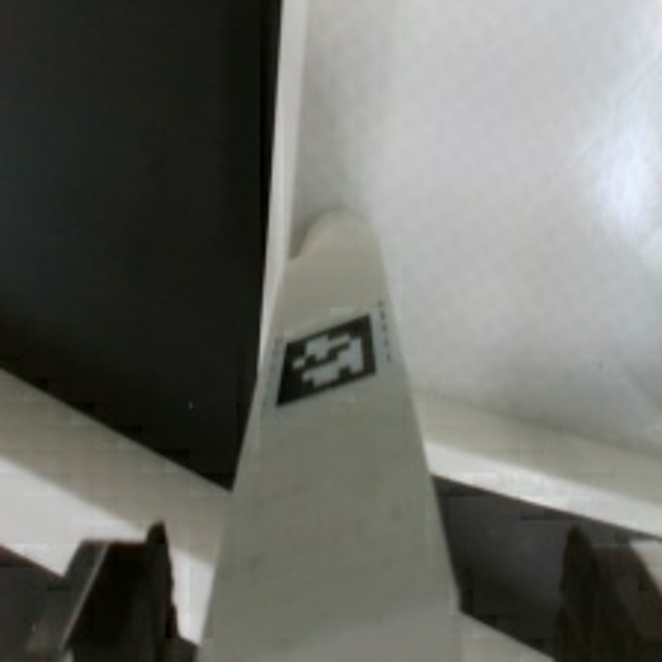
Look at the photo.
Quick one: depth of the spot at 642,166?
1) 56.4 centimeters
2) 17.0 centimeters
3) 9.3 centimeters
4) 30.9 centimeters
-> 2
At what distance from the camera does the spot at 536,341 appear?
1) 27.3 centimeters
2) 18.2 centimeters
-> 2
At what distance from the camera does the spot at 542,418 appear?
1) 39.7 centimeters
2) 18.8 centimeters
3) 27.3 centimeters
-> 2
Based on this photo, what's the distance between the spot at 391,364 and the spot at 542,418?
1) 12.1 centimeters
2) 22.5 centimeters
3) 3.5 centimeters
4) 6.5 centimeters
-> 1
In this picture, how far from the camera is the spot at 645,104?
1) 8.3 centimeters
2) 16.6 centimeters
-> 2
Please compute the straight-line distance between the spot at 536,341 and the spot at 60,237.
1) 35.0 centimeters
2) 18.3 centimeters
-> 2
